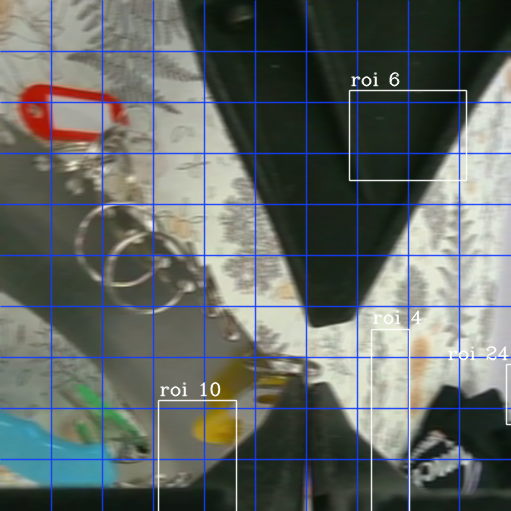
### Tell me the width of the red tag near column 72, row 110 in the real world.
2.3 centimeters

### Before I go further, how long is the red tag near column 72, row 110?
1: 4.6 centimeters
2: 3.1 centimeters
1

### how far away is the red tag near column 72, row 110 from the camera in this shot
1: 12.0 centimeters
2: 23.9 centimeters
2

